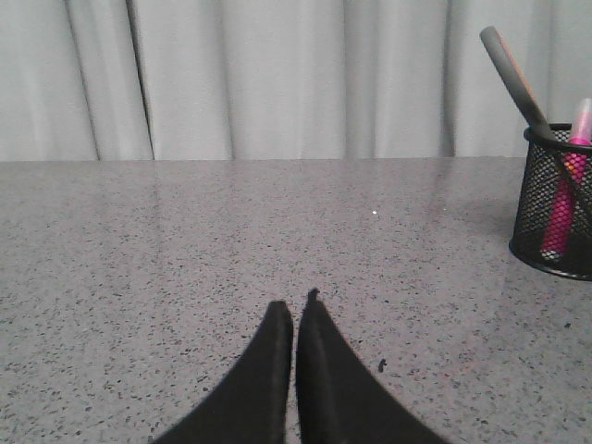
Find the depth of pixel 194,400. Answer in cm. 22.1 cm.
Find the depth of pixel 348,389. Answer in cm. 7.5 cm.
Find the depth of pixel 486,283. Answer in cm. 32.4 cm.
